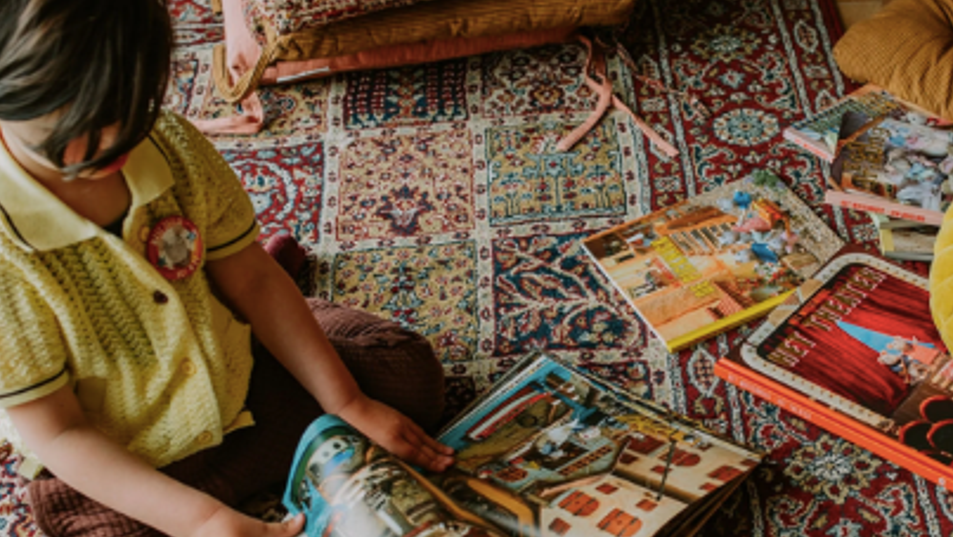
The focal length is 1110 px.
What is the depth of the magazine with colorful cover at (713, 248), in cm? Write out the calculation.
Endpoints: (623, 298), (820, 219)
Actual size: about 25.7 cm
Apparent size = sqrt((820 - 623)^2 + (298 - 219)^2) = 212 px
Distance from the camera = focal length * actual size / apparent size = 1110 * 25.7 / 212 = 134.6 cm
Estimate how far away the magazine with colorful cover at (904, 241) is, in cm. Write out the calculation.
Endpoints: (871, 214), (938, 227)
Actual size: about 8.2 cm
Apparent size = sqrt((938 - 871)^2 + (227 - 214)^2) = 68 px
Distance from the camera = focal length * actual size / apparent size = 1110 * 8.2 / 68 = 133.9 cm
